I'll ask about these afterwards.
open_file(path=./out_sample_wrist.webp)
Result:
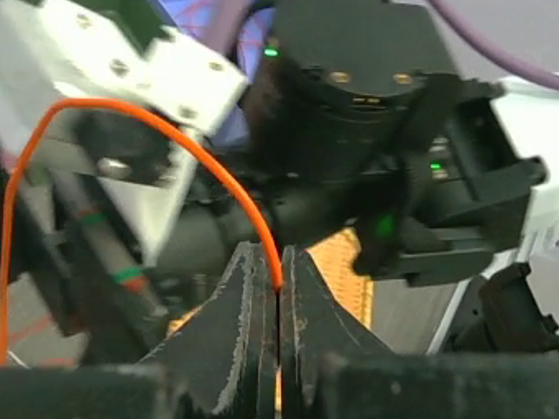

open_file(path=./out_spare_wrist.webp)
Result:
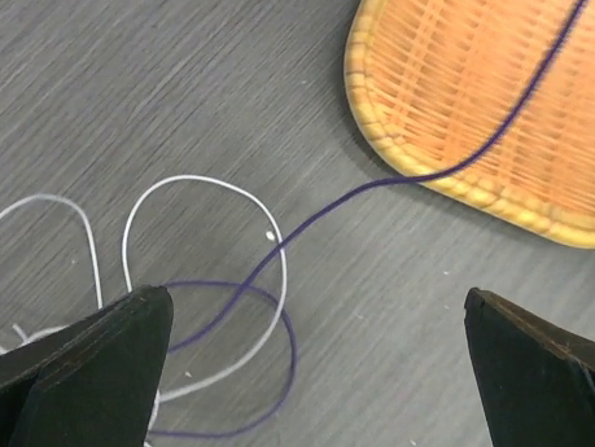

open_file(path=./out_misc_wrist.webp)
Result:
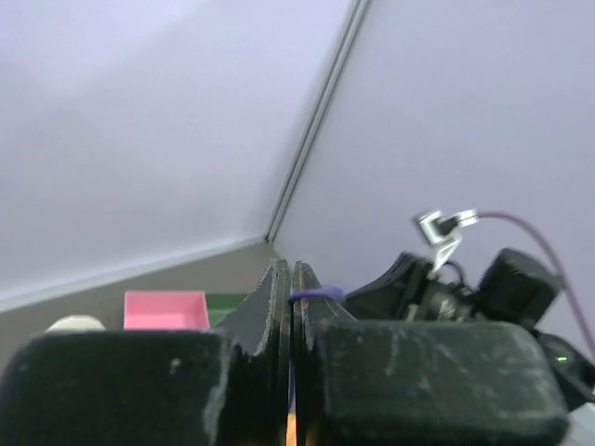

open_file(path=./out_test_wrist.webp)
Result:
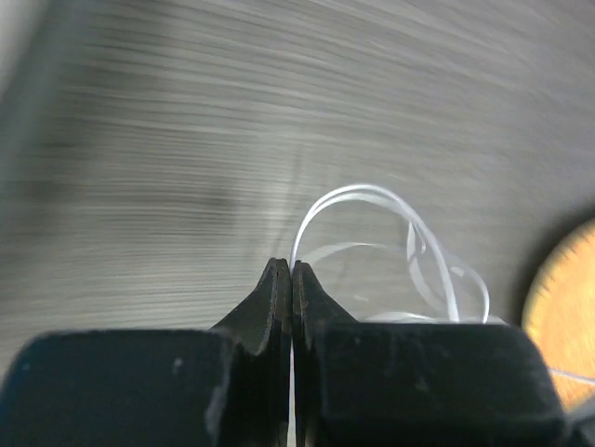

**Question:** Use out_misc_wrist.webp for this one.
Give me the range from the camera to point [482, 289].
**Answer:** Roughly 405 millimeters.

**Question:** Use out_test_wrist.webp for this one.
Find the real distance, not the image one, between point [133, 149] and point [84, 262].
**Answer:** Roughly 54 millimeters.

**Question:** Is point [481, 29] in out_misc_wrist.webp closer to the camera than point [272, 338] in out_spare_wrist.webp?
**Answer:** No.

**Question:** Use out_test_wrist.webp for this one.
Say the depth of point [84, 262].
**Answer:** Roughly 157 millimeters.

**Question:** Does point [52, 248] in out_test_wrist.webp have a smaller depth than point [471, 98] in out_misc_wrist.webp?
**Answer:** Yes.

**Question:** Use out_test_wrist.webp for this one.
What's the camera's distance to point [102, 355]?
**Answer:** Roughly 33 millimeters.

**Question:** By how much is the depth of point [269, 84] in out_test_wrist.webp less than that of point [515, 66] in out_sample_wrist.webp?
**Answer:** 125 millimeters.

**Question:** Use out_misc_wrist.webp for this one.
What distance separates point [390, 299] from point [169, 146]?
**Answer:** Roughly 524 millimeters.

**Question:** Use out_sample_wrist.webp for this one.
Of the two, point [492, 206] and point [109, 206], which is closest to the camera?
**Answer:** Point [109, 206].

